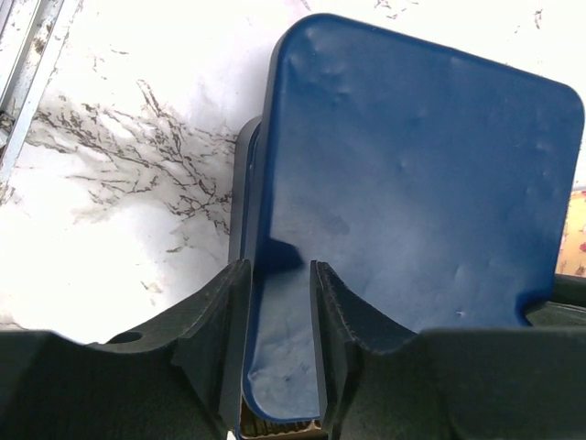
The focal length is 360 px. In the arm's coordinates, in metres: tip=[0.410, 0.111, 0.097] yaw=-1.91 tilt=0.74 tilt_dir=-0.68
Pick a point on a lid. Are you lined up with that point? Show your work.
Lid: at (412, 175)
Spot straight below the gripper: (279, 269)
Error right in the picture ≈ 0.063 m
Error up in the picture ≈ 0.037 m
Picture right, in the arm's axes = (cos(yaw), sin(yaw)) = (cos(-1.91), sin(-1.91)) = (-0.333, -0.943)
Picture up, in the arm's axes = (-sin(yaw), cos(yaw)) = (0.943, -0.333)
Move = error right × picture right + error up × picture up = 0.063 × (-0.333, -0.943) + 0.037 × (0.943, -0.333) = (0.014, -0.072) m
New position = tip + move = (0.410, 0.111) + (0.014, -0.072) = (0.424, 0.039) m
Length of the move = √(0.014² + (-0.072)²) = 0.073 m
Lined up (within 0.02 m)? 0.073 ≥ 0.02, so no
